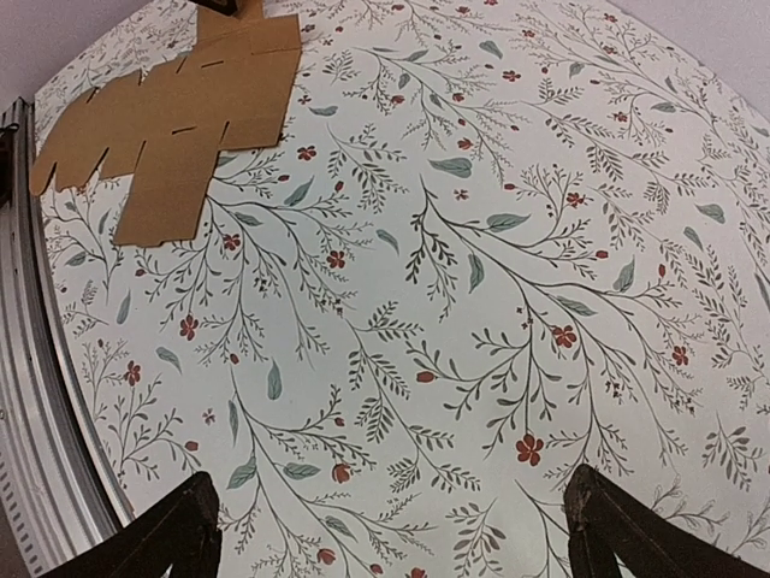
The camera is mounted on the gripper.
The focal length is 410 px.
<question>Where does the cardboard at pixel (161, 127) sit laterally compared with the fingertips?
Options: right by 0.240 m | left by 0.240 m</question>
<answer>left by 0.240 m</answer>
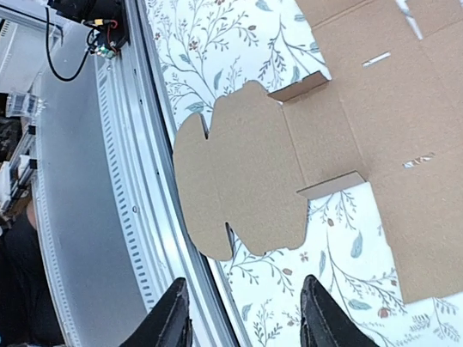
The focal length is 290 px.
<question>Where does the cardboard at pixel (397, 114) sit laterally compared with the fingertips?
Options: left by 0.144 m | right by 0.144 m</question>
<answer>right by 0.144 m</answer>
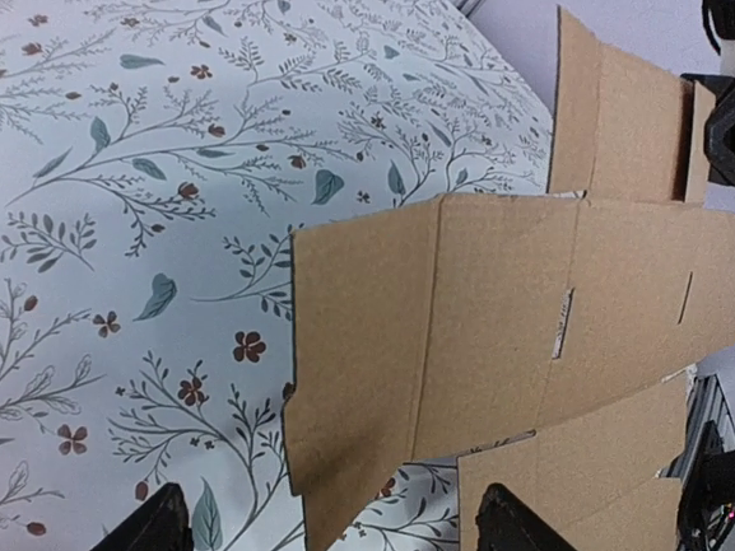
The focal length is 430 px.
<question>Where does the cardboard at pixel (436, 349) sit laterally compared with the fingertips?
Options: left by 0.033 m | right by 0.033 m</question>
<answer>right by 0.033 m</answer>
